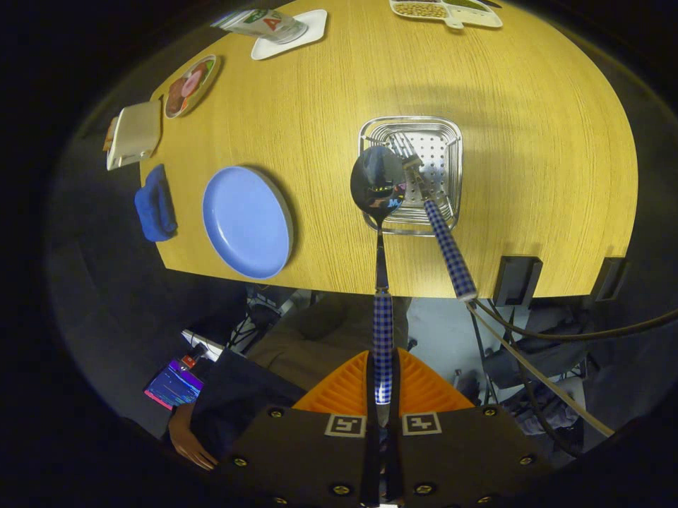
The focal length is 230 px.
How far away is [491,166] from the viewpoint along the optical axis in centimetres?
19.5

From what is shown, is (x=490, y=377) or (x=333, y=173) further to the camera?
(x=490, y=377)

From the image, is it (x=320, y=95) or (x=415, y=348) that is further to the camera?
(x=415, y=348)

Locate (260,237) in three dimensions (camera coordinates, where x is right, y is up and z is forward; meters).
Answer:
(-0.133, 0.032, 0.376)

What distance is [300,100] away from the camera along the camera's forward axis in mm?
246

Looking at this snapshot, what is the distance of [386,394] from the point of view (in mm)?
109

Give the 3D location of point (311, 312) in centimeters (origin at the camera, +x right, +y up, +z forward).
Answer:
(-7.2, -16.5, 56.1)

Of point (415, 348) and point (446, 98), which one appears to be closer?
point (446, 98)

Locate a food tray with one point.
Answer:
[446,11]

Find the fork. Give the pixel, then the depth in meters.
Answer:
(439,226), 0.143 meters

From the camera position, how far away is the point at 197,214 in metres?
0.44

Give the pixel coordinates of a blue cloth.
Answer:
(155, 204)

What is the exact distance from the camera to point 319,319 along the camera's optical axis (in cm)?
52.0

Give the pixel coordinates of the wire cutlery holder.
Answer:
[443,134]

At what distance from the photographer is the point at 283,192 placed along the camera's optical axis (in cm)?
32.5

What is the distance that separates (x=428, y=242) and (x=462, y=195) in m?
0.08

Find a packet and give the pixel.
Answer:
(287, 31)

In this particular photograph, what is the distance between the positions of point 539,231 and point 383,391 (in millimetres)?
261

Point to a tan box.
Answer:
[134,132]

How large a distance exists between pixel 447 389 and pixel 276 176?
0.34 meters

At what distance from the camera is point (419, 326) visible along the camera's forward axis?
1.23 m

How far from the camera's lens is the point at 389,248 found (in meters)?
0.30

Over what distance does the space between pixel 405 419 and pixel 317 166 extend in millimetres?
305
